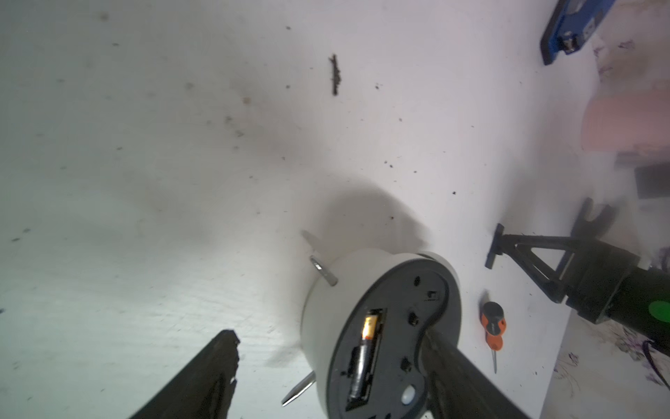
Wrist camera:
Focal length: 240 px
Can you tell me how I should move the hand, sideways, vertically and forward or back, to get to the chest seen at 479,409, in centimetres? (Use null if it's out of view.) null
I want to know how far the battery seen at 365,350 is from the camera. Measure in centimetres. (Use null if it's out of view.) 14 centimeters
